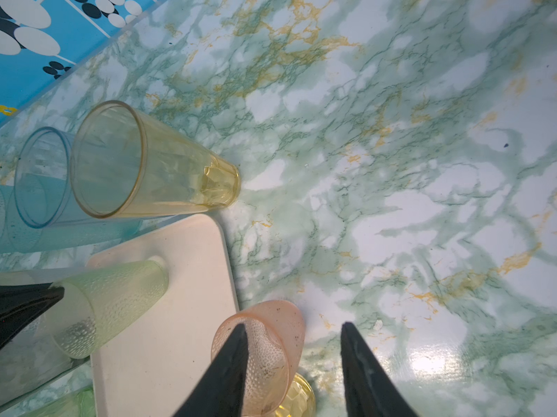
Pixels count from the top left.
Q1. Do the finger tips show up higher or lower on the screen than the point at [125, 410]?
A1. higher

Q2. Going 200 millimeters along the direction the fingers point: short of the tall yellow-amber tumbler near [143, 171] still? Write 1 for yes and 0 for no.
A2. 0

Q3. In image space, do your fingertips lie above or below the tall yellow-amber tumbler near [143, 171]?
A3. below

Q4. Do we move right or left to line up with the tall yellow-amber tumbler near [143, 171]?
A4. left

